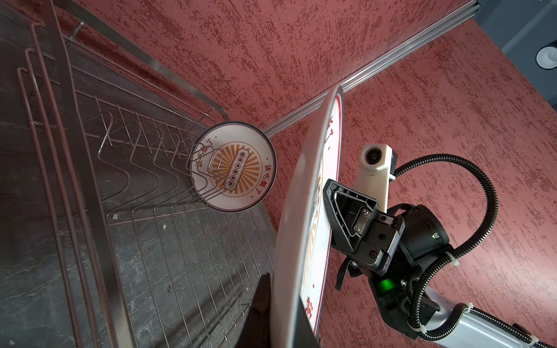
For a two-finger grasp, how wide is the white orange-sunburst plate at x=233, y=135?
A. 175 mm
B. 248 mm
A
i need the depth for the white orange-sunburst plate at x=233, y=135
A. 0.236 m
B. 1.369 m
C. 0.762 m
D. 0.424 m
D
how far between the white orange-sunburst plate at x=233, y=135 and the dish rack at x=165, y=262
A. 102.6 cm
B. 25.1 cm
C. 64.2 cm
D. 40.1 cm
B
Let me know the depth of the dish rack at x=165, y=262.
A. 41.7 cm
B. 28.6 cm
B
